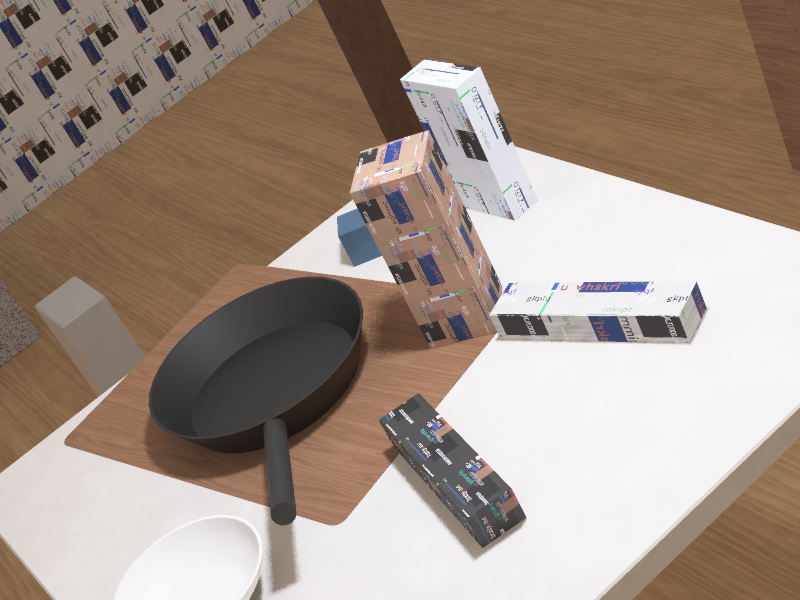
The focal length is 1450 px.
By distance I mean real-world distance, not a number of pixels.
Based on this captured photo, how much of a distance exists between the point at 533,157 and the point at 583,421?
466 mm

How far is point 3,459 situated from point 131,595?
6.936 ft

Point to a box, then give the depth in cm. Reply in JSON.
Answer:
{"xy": [600, 311], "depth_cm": 130.1}

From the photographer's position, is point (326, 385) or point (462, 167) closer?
point (326, 385)

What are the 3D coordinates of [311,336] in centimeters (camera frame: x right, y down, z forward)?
(-9.3, 3.8, 151.9)

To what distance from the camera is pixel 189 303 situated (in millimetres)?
3487

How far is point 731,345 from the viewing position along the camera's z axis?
1.244 m

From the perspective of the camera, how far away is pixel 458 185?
5.186 ft

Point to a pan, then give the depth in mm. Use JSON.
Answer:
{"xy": [262, 374], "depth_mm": 1501}

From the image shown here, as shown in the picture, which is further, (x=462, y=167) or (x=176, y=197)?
(x=176, y=197)

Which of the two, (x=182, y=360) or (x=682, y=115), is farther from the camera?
(x=682, y=115)

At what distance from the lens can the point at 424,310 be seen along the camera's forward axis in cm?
139.1

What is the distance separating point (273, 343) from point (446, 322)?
0.230m

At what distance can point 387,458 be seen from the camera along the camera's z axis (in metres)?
1.315

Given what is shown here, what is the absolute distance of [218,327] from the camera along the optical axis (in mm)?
1555

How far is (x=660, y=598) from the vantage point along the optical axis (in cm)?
218.4

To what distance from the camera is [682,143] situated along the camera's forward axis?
3.147 m

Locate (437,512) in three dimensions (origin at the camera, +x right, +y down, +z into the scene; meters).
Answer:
(0.032, 0.181, 1.231)

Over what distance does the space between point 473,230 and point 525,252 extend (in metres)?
0.101
